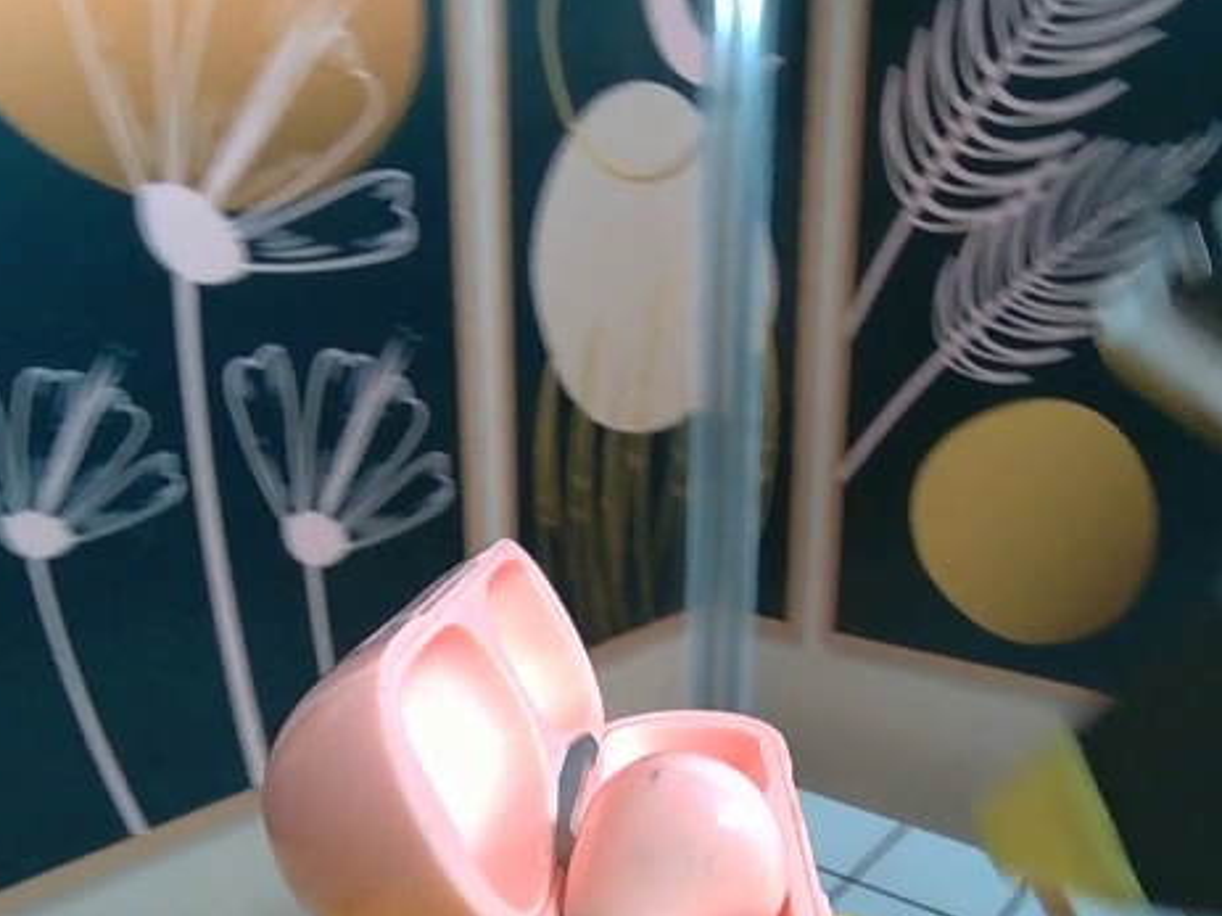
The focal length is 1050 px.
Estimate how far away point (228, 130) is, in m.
0.509
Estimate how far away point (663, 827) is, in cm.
6.7
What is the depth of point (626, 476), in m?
0.809
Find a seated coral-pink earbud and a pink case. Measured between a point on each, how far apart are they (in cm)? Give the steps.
Seated coral-pink earbud: pixel (679, 864), depth ~ 6.6 cm
Pink case: pixel (415, 766), depth ~ 6.0 cm
Offset in the image plane ~ 1.7 cm
Depth offset = 6.6 - 6.0 = 0.6 cm
Straight-line distance = sqrt(offset in the image plane**2 + depth offset**2) = sqrt(1.7**2 + 0.6**2) = 1.8 cm
